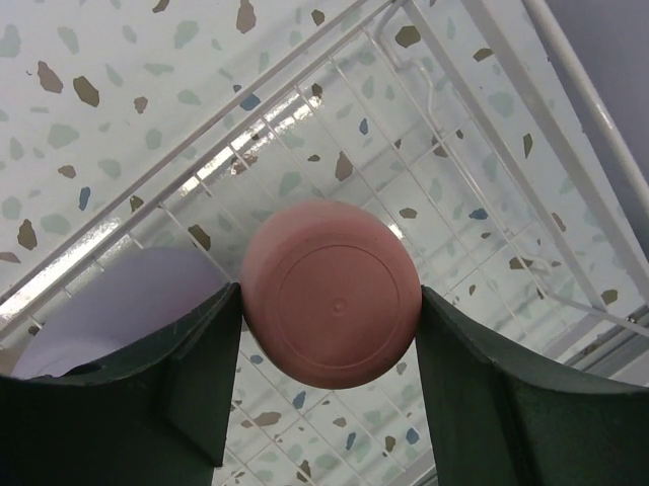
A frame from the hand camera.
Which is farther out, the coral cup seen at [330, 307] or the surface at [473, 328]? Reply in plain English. Depth comparison of the coral cup seen at [330, 307] and the surface at [473, 328]: the farther is the coral cup seen at [330, 307].
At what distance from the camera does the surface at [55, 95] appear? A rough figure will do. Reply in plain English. The surface at [55, 95] sits 26 centimeters from the camera.
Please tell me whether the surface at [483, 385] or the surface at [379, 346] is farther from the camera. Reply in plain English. Between the surface at [379, 346] and the surface at [483, 385], the one that lies farther from the camera is the surface at [379, 346].
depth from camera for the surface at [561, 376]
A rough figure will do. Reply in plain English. The distance from the camera to the surface at [561, 376] is 7 centimeters.
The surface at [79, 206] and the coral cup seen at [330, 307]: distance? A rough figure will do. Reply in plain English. The distance from the surface at [79, 206] to the coral cup seen at [330, 307] is 23 centimeters.
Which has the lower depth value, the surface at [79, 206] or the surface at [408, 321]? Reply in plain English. Between the surface at [408, 321] and the surface at [79, 206], the nearer to the camera turns out to be the surface at [408, 321].
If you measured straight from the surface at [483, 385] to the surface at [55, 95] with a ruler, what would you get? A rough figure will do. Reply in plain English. The distance of the surface at [483, 385] from the surface at [55, 95] is about 31 centimeters.
